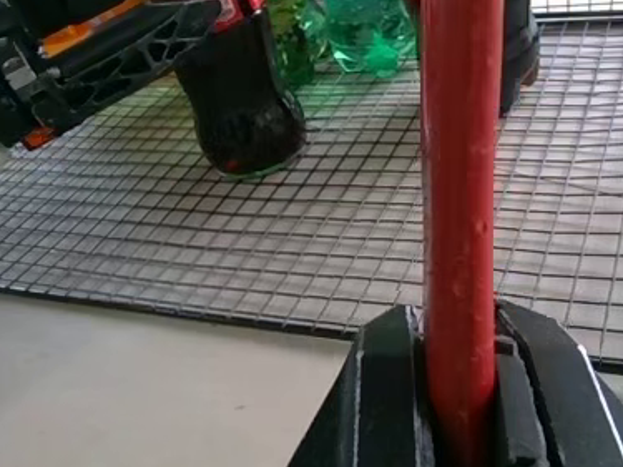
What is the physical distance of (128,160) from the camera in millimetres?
393

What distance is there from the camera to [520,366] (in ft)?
0.232

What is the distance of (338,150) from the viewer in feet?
1.116

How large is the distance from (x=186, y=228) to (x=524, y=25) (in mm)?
184

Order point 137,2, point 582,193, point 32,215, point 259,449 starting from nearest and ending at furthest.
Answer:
point 259,449, point 582,193, point 137,2, point 32,215

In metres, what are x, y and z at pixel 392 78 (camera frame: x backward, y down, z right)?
(-0.382, -0.089, 0.048)

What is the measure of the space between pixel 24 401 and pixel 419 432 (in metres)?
0.240

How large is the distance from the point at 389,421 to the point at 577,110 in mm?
285

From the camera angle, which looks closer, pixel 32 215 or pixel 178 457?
pixel 178 457

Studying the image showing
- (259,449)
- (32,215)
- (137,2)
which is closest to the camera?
(259,449)

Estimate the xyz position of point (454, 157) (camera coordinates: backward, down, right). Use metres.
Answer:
(-0.065, -0.008, 0.014)

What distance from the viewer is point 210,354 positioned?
25.4 cm

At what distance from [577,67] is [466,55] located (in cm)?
31.1

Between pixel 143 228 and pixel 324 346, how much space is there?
0.135 metres

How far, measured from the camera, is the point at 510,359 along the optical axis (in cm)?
7.1

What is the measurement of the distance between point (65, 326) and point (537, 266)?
0.654 feet

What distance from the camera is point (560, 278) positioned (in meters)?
0.229

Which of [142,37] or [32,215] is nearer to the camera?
[142,37]

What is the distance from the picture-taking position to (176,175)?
1.200ft

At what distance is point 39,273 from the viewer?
327 mm

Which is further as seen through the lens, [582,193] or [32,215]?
[32,215]

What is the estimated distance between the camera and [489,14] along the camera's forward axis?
0.064 m

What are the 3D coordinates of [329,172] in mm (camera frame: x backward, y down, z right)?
(-327, -30, 10)
